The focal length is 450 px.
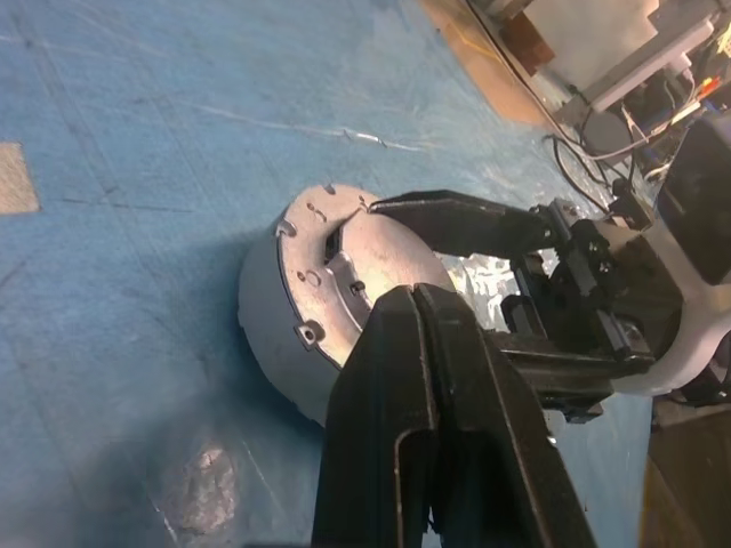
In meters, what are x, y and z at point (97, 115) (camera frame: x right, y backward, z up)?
(-0.093, -0.154, 0.055)

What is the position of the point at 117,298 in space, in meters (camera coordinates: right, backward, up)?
(-0.070, -0.126, -0.007)

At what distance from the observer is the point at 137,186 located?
150 mm

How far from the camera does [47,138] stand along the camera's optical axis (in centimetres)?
13.7

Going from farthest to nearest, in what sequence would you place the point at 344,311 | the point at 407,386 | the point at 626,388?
the point at 626,388 → the point at 344,311 → the point at 407,386

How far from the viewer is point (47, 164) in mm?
132

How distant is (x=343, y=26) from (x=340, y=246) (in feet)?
0.964

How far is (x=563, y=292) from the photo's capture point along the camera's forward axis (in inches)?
6.58

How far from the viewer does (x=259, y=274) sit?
0.137m

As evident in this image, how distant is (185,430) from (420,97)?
357 millimetres

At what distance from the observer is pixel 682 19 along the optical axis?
755 millimetres

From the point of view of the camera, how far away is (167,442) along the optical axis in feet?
0.379

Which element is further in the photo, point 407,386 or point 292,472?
point 292,472

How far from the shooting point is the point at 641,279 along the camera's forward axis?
0.151 m

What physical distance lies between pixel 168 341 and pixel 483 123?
46.1cm

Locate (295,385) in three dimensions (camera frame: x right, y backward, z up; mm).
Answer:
(-21, -133, -33)

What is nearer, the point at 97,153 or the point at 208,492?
the point at 208,492

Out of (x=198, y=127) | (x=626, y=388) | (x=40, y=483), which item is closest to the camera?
(x=40, y=483)

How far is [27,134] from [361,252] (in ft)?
0.349

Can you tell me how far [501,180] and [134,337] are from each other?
382mm

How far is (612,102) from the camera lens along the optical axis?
872mm

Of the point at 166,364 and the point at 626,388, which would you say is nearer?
the point at 166,364

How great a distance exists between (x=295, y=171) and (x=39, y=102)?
102mm
